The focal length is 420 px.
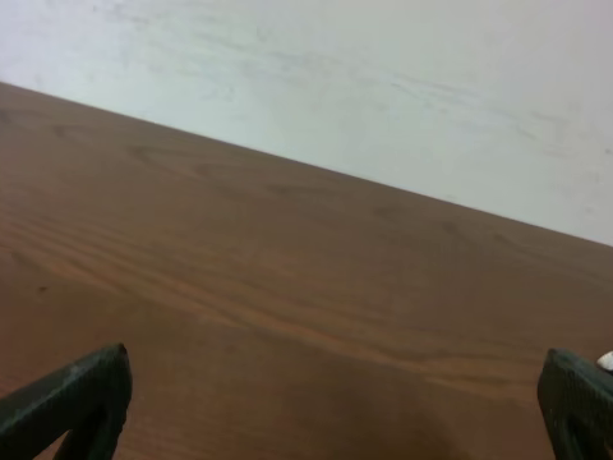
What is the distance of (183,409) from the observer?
0.864 ft

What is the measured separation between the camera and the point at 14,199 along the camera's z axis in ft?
1.370

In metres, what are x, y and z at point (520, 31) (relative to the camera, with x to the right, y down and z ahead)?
(0.259, -0.241, 0.481)

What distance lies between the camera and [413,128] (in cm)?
56.3

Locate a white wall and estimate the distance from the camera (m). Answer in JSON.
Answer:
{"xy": [441, 90], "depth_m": 0.531}

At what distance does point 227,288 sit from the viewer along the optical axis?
0.363 m

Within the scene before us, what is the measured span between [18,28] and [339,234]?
57.1cm

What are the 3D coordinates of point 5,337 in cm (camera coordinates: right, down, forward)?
(-19.8, 7.1, 28.6)

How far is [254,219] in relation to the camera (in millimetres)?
466

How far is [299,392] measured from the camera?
286 millimetres

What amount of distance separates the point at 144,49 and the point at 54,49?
0.481ft

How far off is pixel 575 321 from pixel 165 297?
1.303 ft

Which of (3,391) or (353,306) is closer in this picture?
(3,391)

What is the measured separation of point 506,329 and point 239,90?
18.14 inches

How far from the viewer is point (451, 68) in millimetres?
517

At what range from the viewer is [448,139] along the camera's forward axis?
0.559 m

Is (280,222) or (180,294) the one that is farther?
(280,222)

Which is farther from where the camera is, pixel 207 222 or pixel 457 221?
pixel 457 221
